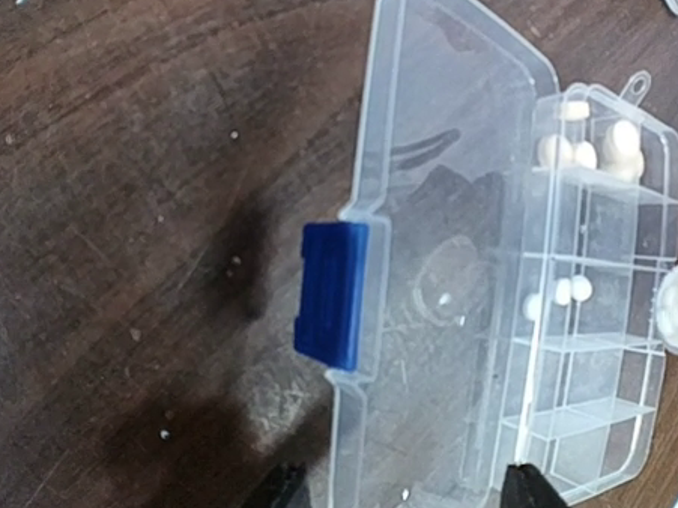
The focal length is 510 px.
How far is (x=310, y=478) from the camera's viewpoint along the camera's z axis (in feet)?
0.373

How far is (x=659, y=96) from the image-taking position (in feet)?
0.574

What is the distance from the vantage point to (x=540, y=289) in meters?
0.127

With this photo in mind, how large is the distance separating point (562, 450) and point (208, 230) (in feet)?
0.404

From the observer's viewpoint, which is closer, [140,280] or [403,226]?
[140,280]

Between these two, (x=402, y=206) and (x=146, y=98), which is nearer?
(x=146, y=98)

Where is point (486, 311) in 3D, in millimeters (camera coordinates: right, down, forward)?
(39, 16, 130)

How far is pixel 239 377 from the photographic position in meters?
0.105

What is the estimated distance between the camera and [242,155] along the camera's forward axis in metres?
0.103

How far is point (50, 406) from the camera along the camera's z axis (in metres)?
0.088

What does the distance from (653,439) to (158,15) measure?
0.242 metres

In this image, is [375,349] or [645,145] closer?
[375,349]

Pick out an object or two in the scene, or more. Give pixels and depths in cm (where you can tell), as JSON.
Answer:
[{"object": "open lid", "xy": [418, 122]}, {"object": "blue latch", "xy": [332, 295], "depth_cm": 8.6}, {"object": "table", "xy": [87, 77], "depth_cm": 8.8}]

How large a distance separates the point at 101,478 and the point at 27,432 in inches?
0.71

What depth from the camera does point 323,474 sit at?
11.5 cm

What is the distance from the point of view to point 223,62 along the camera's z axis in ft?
0.326

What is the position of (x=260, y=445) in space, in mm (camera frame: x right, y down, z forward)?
(-18, 43, 108)

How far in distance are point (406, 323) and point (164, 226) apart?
59 millimetres
